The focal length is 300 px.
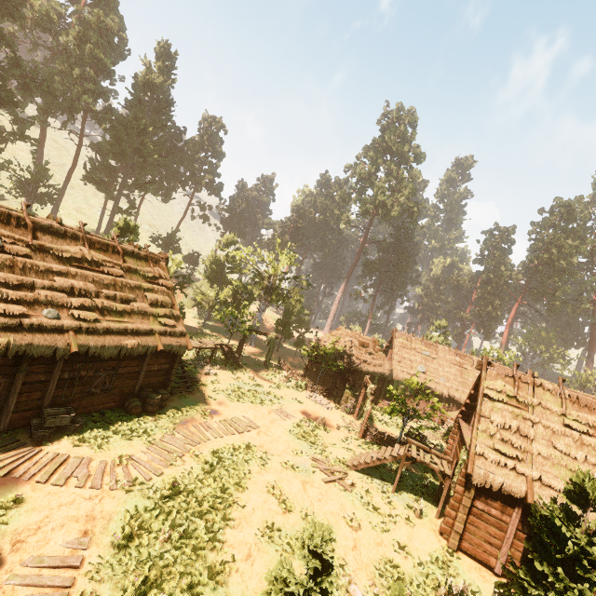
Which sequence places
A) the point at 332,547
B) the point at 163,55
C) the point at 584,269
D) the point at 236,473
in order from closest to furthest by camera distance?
the point at 332,547 → the point at 236,473 → the point at 163,55 → the point at 584,269

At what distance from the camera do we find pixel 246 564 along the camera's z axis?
9.35m

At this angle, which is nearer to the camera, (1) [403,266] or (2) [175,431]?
(2) [175,431]

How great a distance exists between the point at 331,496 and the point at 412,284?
64.6 metres

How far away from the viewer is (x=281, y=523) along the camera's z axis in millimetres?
11320

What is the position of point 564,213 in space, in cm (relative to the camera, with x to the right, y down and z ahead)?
(5324, -1682, 5947)

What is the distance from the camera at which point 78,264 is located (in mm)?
13695

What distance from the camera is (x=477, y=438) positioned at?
529 inches

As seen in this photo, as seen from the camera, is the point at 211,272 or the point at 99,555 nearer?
the point at 99,555

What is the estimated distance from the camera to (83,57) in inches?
1518

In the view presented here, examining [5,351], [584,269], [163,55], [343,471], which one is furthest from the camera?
[584,269]

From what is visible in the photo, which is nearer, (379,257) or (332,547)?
(332,547)

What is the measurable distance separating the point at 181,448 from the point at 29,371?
6604 millimetres

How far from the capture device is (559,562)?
10109mm

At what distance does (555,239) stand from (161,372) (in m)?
73.8

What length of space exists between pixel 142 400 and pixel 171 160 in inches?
1946

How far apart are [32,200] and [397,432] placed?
50347mm

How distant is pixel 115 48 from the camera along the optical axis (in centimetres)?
4088

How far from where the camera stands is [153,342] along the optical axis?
50.0ft

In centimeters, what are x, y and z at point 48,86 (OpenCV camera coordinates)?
(-2853, -2426, 3412)

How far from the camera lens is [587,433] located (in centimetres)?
1320

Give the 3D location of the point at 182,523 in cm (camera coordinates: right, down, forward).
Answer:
(-381, 742, 980)

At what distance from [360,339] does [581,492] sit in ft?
69.5
